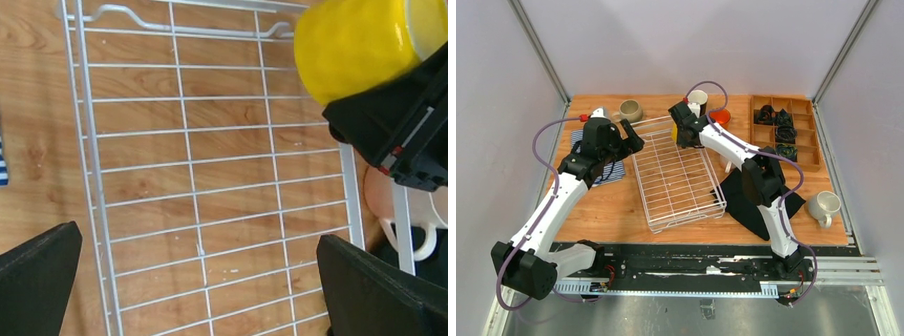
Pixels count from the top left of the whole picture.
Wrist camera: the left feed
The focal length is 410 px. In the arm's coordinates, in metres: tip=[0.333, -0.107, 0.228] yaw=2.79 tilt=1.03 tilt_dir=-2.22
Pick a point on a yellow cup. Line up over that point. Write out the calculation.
Yellow cup: pixel (368, 29)
Spot straight below the gripper: (94, 230)
Error right in the picture ≈ 0.148 m
Error up in the picture ≈ 0.137 m
Picture right, in the arm's axes = (cos(yaw), sin(yaw)) = (cos(2.79), sin(2.79)) = (-0.939, 0.344)
Picture up, in the arm's axes = (-sin(yaw), cos(yaw)) = (-0.344, -0.939)
Move = error right · picture right + error up · picture up = 0.148 · (-0.939, 0.344) + 0.137 · (-0.344, -0.939) = (-0.186, -0.078) m
Target = tip + move = (0.333, -0.107) + (-0.186, -0.078) = (0.147, -0.185) m
Distance to move = √((-0.186)² + (-0.078)²) = 0.202 m
Lined up before moving (within 0.02 m)? 0.202 ≥ 0.02, so no
